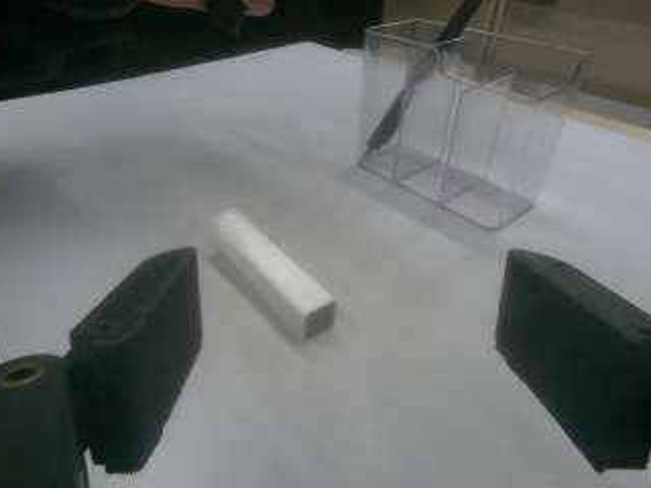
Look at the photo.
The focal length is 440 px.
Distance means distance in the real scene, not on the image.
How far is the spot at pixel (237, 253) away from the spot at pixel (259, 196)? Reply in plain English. I'd say 8.9 centimetres.
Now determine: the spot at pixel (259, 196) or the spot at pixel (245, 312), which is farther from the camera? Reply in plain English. The more distant is the spot at pixel (259, 196).
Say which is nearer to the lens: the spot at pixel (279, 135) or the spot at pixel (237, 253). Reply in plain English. The spot at pixel (237, 253) is nearer the lens.
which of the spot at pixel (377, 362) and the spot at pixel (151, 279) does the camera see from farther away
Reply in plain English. My answer is the spot at pixel (377, 362).
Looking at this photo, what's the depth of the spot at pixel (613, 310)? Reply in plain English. Looks like 7.4 centimetres.
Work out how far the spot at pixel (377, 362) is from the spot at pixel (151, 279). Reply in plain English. Close to 14.4 centimetres.
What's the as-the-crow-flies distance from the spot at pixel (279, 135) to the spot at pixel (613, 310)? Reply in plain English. roughly 35.8 centimetres
